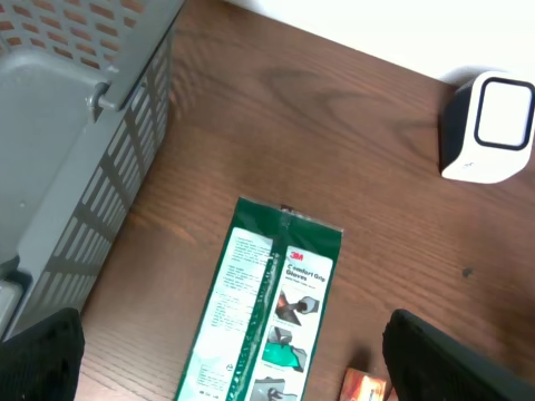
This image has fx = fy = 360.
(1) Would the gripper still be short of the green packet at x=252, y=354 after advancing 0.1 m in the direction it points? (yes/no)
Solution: Yes
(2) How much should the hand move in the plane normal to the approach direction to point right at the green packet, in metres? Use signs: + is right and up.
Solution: +0.024, -0.260
